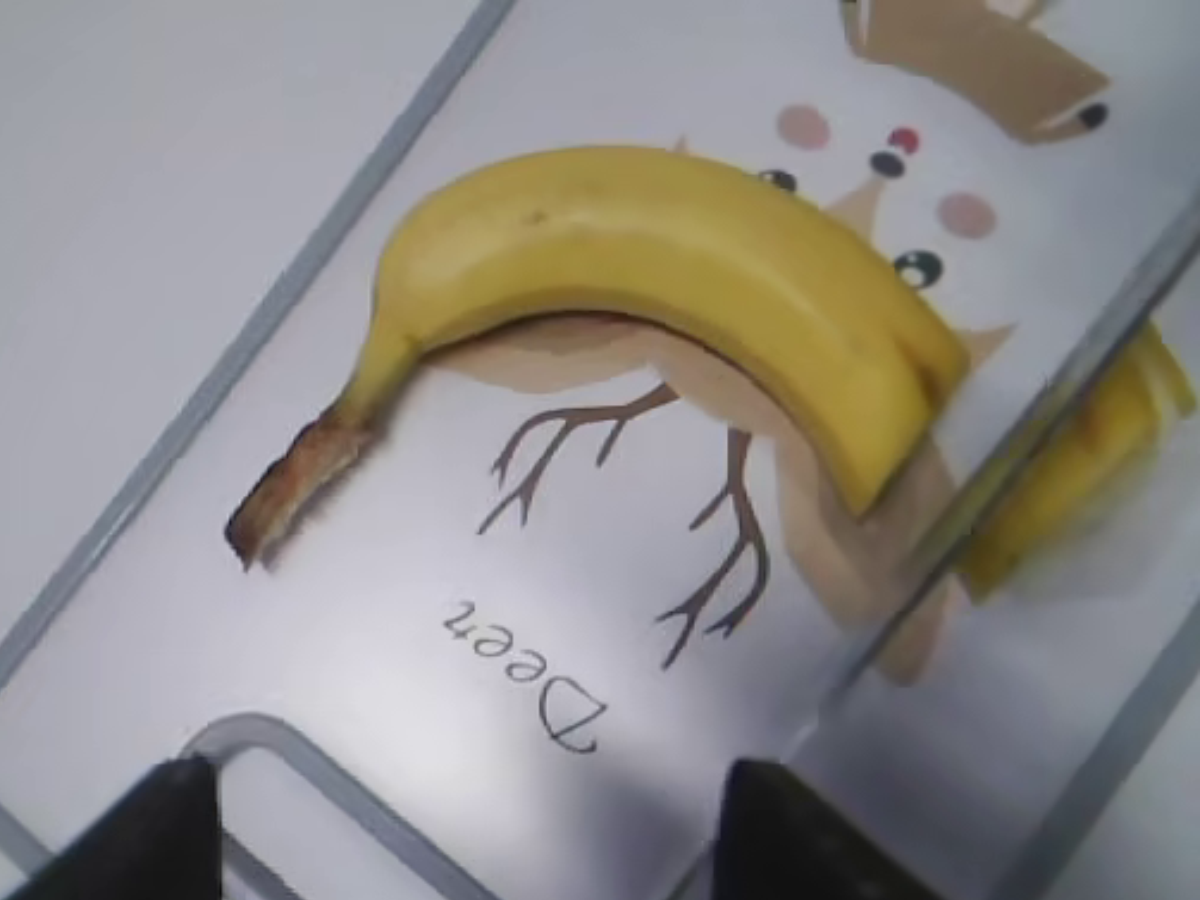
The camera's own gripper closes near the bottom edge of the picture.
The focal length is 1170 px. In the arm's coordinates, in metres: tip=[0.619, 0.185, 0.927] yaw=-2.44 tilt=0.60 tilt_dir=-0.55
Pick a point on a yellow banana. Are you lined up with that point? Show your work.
Yellow banana: at (678, 251)
Going straight down, the gripper lands at: (591, 814)
Gap right in the picture ≈ 0.023 m
Gap up in the picture ≈ 0.117 m
Picture right, in the arm's axes = (cos(yaw), sin(yaw)) = (cos(-2.44), sin(-2.44)) = (-0.764, -0.645)
Picture up, in the arm's axes = (-sin(yaw), cos(yaw)) = (0.645, -0.764)
Move = gap right × picture right + gap up × picture up = 0.023 × (-0.764, -0.645) + 0.117 × (0.645, -0.764) = (0.058, -0.104) m
Target = tip + move = (0.619, 0.185) + (0.058, -0.104) = (0.677, 0.081) m
Length of the move = √(0.058² + (-0.104)²) = 0.119 m
Lined up (within 0.02 m)? 0.119 ≥ 0.02, so no
